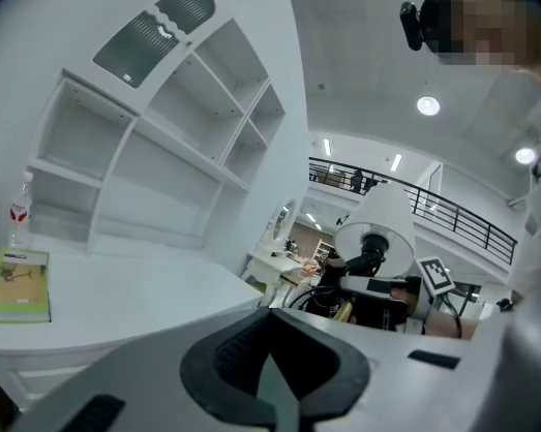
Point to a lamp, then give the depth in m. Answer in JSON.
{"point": [374, 239], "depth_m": 0.26}
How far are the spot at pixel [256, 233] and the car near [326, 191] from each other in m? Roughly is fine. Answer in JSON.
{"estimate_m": null}
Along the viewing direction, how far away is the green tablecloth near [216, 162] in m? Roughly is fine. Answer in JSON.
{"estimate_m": null}
